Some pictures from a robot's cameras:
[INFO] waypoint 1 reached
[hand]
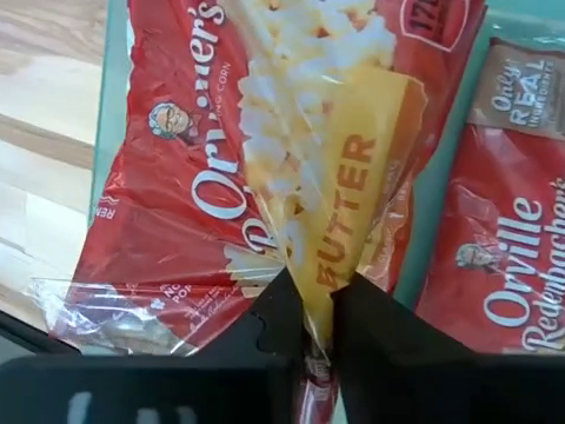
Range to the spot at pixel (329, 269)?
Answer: About 91 millimetres
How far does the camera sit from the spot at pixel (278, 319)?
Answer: About 70 millimetres
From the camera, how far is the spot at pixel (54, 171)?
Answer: About 226 millimetres
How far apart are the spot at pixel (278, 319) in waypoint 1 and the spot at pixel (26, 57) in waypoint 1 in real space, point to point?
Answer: About 232 millimetres
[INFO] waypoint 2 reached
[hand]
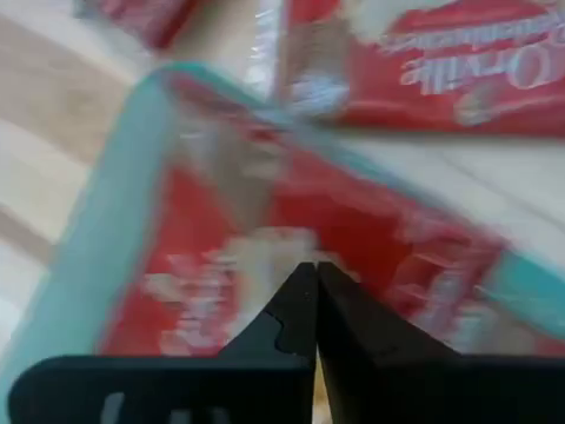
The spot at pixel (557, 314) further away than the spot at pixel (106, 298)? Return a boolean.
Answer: False
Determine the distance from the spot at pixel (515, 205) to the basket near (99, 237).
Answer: About 188 millimetres
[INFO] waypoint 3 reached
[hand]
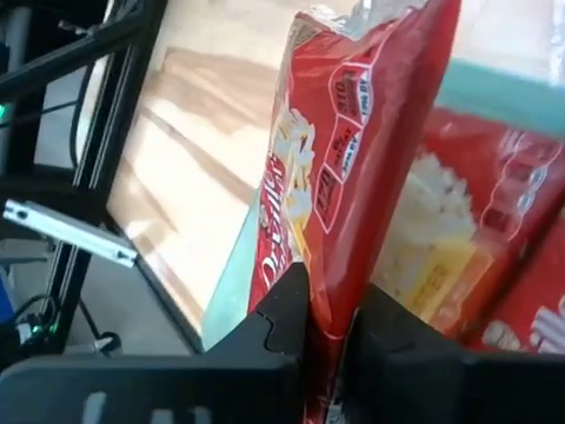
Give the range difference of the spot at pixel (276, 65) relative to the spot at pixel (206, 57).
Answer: About -65 millimetres
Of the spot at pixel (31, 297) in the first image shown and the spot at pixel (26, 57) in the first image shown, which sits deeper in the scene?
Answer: The spot at pixel (31, 297) in the first image shown
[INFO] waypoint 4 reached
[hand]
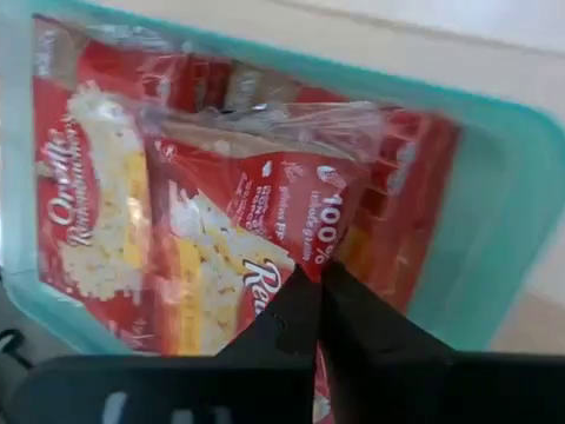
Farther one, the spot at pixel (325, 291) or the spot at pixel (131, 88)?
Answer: The spot at pixel (131, 88)
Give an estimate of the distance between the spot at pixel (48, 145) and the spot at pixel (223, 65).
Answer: About 86 millimetres
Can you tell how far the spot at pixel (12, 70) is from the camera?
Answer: About 296 millimetres
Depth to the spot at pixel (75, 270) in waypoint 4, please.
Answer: About 174 millimetres
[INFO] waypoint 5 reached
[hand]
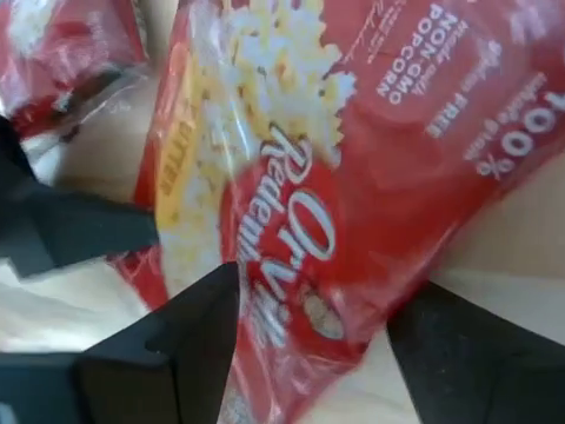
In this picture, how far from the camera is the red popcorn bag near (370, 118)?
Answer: About 76 millimetres
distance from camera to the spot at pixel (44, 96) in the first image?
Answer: About 217 millimetres
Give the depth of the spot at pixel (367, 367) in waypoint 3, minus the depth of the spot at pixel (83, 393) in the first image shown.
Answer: 35 millimetres
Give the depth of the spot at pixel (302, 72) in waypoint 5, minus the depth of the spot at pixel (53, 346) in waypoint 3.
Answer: -452 millimetres
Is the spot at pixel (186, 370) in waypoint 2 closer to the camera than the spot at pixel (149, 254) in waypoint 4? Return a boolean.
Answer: True
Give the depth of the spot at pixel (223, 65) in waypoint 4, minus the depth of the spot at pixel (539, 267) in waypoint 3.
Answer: 21 millimetres
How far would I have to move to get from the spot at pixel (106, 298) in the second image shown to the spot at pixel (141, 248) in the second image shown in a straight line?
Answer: About 32 millimetres
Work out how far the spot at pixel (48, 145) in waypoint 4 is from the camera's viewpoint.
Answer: About 167 millimetres
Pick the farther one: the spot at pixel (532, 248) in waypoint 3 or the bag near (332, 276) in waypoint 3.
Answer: The spot at pixel (532, 248) in waypoint 3
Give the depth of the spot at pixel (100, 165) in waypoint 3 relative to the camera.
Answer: About 465 millimetres
